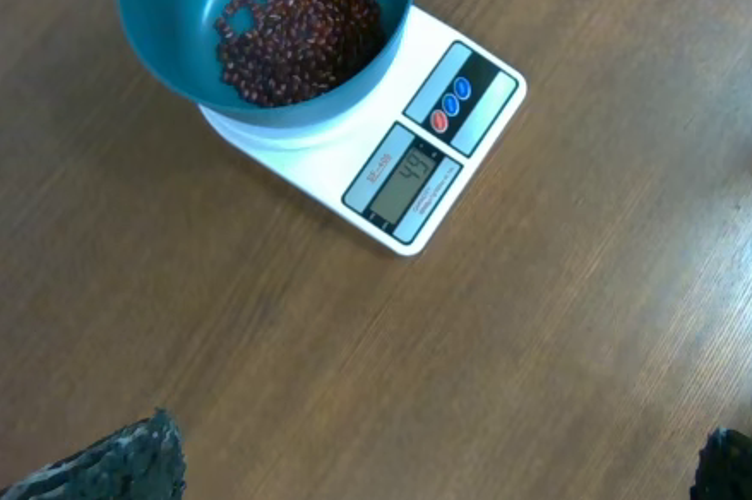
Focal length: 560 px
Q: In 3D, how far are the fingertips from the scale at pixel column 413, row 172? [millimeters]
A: approximately 298 mm
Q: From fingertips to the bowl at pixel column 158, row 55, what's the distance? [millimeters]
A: approximately 318 mm
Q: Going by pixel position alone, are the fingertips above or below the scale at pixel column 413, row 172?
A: below
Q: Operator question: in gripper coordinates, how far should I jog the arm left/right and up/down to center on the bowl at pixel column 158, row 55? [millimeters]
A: left 169 mm / up 37 mm
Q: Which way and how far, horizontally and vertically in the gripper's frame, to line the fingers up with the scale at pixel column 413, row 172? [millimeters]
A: left 24 mm / down 42 mm
